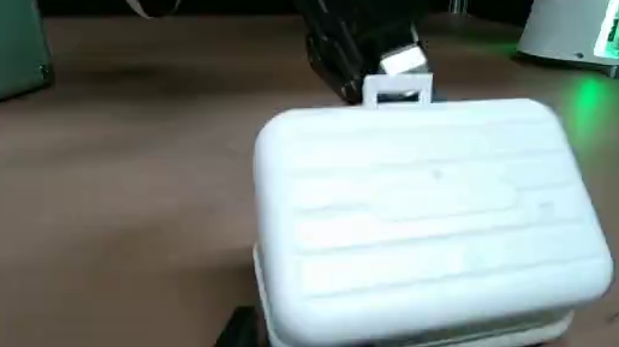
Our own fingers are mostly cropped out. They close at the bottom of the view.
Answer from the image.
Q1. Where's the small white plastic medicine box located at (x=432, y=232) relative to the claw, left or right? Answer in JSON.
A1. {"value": "right"}

